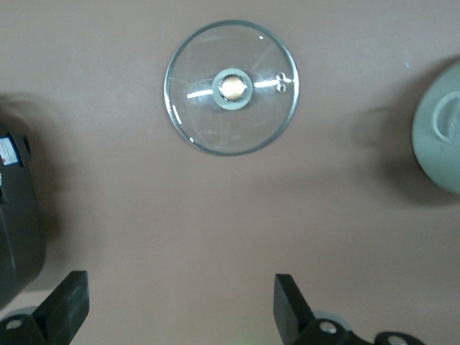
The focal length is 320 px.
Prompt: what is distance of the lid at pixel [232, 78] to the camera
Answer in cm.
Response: It's roughly 52.5cm from the lens.

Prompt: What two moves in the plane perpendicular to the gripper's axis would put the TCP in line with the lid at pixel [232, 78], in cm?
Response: Move 6.2cm to the right and 18.4cm up.

